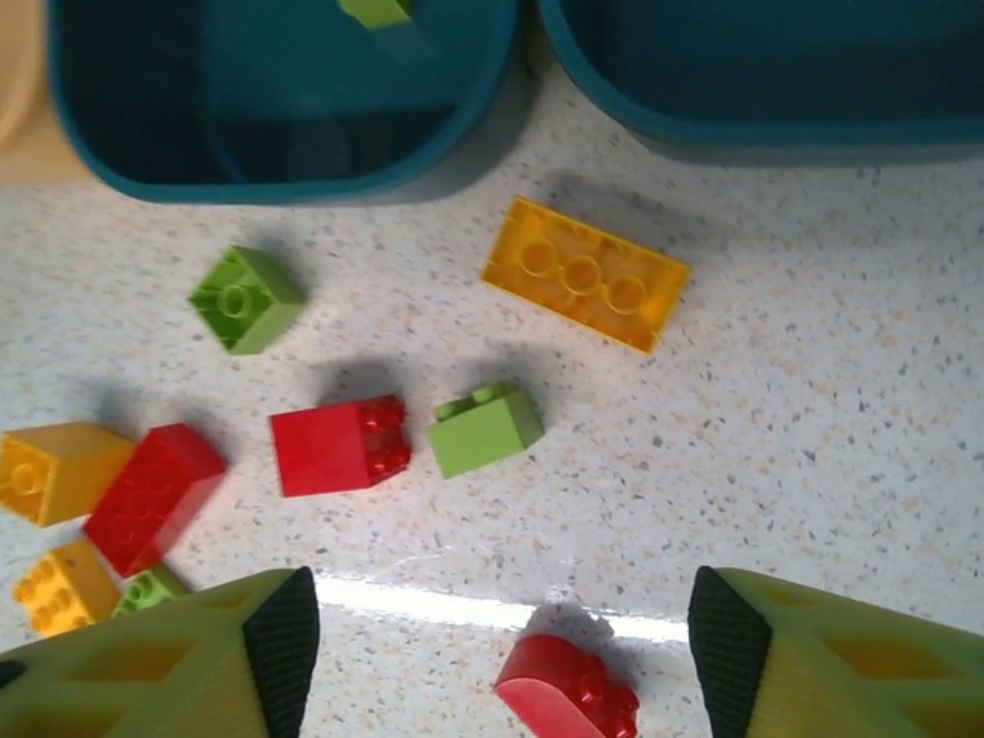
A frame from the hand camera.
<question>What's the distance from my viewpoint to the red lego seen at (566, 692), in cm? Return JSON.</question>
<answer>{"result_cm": 20.0}</answer>
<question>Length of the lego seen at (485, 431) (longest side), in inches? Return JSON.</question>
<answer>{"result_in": 1.6}</answer>
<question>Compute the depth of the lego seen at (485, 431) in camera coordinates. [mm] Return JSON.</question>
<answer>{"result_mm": 201}</answer>
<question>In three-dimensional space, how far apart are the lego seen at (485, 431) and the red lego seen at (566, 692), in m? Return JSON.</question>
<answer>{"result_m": 0.092}</answer>
